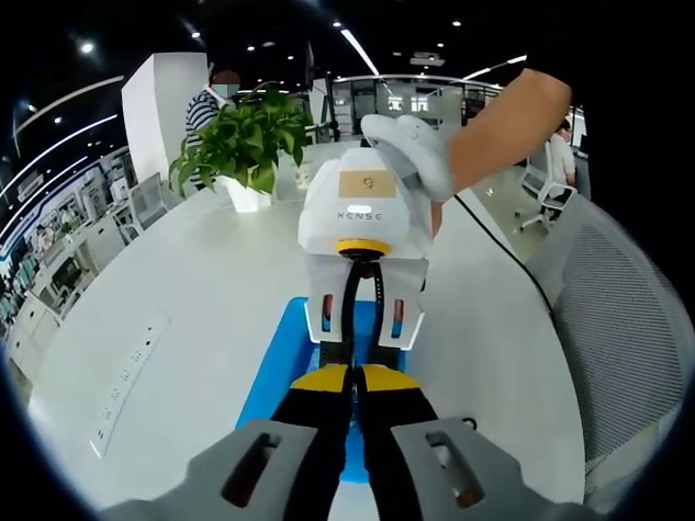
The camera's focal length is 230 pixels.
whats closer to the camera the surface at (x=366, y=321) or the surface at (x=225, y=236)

The surface at (x=366, y=321).

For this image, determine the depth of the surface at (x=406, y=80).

167.4 in.

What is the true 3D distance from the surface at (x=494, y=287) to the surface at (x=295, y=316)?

10.8 in.

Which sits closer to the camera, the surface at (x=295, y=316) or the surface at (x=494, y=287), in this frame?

The surface at (x=295, y=316).

